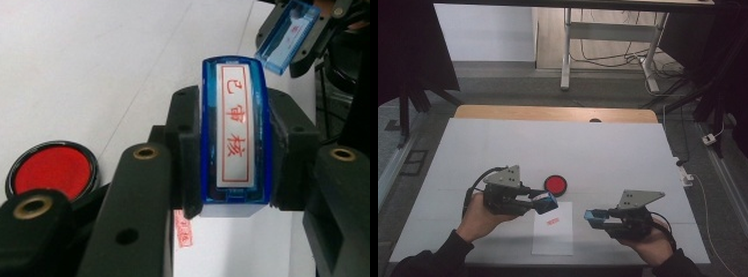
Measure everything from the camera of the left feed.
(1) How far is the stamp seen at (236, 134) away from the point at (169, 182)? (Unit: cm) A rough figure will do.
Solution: About 4cm.
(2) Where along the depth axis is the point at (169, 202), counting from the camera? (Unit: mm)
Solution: About 65mm.
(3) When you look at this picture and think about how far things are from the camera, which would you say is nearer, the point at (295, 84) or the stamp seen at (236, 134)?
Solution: The stamp seen at (236, 134).
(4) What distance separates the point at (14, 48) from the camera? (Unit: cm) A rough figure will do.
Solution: About 35cm.
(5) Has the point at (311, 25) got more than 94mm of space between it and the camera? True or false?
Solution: True.
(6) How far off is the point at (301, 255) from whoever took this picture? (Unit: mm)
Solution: About 222mm.
